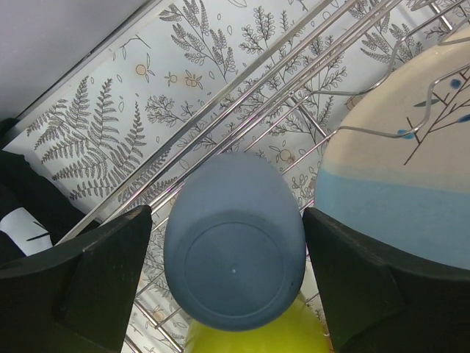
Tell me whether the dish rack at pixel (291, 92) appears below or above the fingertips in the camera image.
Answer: above
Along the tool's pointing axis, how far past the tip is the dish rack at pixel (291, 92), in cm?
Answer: 11.5
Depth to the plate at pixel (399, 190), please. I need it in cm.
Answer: 13.7
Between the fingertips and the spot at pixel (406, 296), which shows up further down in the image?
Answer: the spot at pixel (406, 296)
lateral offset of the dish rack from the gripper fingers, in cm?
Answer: right: 4.9
